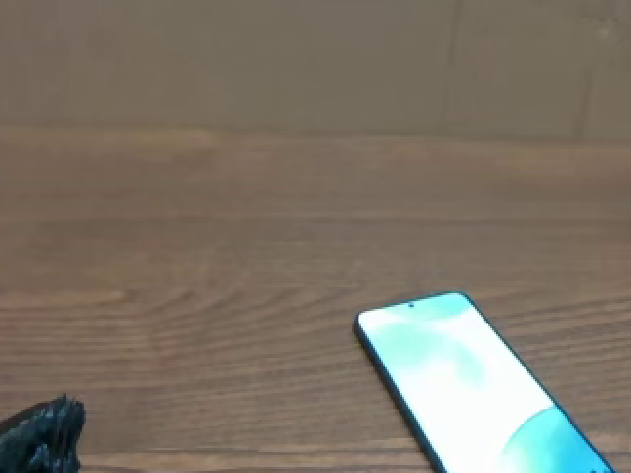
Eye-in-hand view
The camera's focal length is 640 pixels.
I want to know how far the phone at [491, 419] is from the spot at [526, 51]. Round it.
around 40 centimeters

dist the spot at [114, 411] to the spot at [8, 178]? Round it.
around 27 centimeters

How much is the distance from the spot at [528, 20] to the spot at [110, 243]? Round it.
around 41 centimeters

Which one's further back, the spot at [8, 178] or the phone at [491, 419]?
the spot at [8, 178]

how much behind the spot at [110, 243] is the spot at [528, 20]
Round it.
around 12 centimeters

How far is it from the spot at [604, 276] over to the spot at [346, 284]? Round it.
around 18 centimeters

